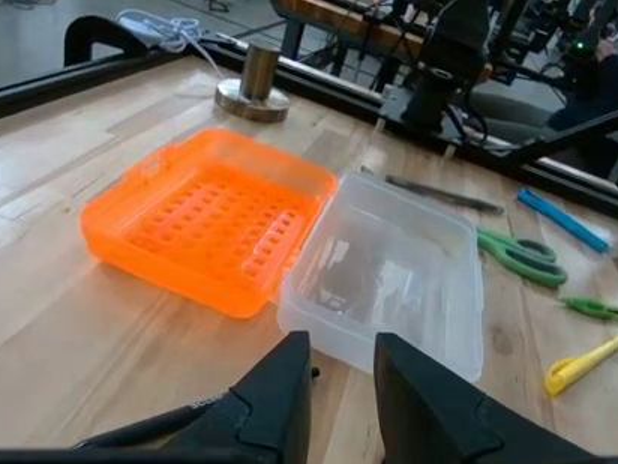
How far ahead of your fingertips is the yellow marker, counting only the way the gripper faces? Tell me briefly.
Answer: I'd say 22.3 cm.
What planar nudge makes the fingers point straight at the yellow marker? Tell me briefly.
Answer: It needs 19.2 cm to the right and 13.6 cm down.
